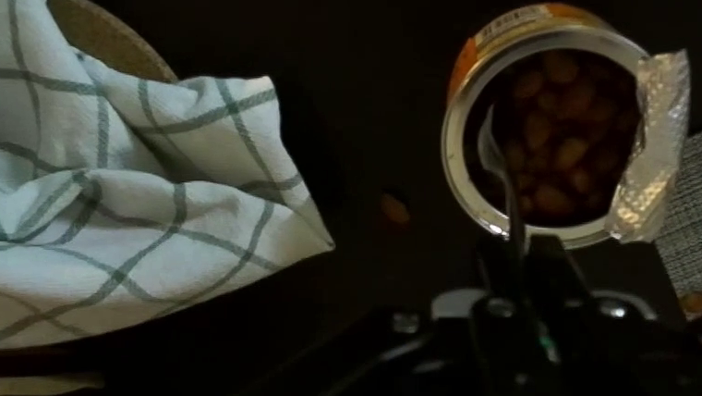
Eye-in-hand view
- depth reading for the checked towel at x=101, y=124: 0.293 metres
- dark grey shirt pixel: not found
